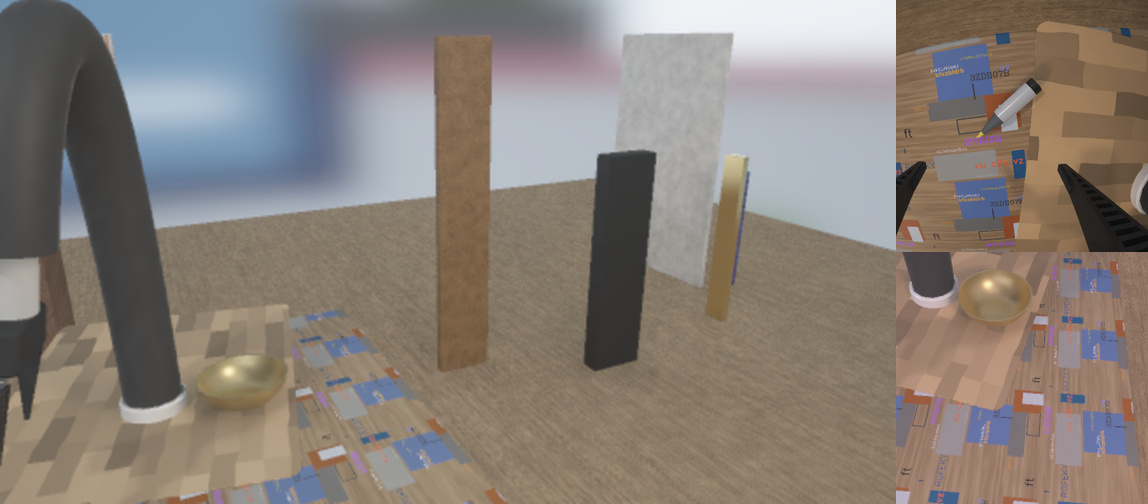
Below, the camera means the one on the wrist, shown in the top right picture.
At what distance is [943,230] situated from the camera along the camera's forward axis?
0.880 feet

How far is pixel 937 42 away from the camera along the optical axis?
1.014 metres

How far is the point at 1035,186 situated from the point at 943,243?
174 mm

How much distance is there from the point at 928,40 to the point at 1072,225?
1126 millimetres

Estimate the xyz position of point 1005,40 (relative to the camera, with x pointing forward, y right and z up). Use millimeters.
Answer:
(229, -17, 100)

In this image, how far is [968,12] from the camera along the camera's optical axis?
1.000 meters

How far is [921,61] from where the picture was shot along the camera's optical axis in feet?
0.732

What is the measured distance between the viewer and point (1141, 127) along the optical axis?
0.872 feet

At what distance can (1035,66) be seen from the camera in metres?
0.237

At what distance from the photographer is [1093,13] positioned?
1066mm

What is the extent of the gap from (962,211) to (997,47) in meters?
0.222

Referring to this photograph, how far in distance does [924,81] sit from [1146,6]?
1.507 m

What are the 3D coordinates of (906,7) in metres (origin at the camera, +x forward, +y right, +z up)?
(0.948, -0.654, 0.713)

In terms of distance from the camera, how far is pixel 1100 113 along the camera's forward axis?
0.255 m

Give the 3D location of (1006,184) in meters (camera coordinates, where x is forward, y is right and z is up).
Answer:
(0.262, -0.019, -0.076)

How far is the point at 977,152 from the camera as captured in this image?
25.1 centimetres
